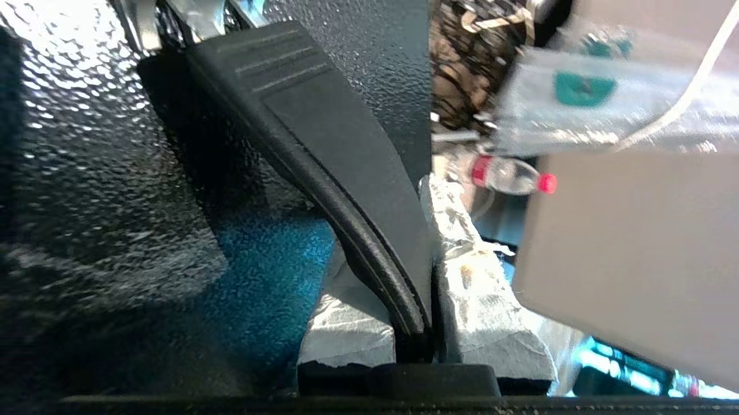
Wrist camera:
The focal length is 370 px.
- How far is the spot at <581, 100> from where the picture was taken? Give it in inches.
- Roughly 22.6 in
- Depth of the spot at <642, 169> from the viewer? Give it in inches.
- Roughly 25.0 in
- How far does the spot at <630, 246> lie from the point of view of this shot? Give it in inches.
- Roughly 25.1 in
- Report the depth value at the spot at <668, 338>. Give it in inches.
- Roughly 23.3 in
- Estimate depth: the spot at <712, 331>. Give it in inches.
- Roughly 21.9 in
